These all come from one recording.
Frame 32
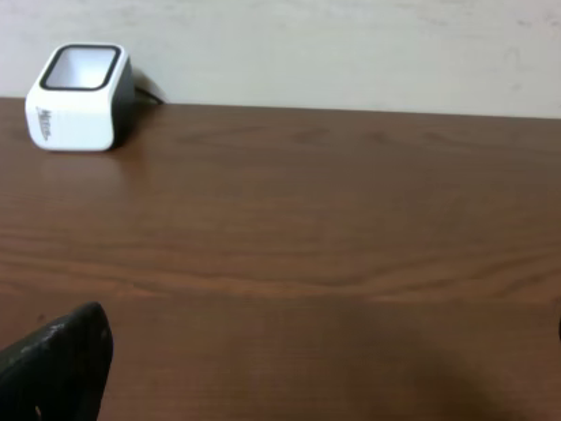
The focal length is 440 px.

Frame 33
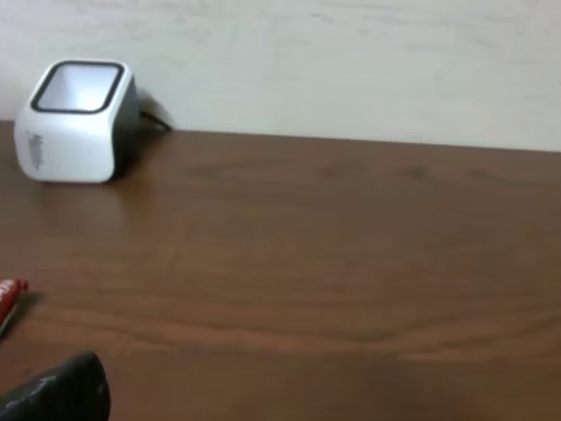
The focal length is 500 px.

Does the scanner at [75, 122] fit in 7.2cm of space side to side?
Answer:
no
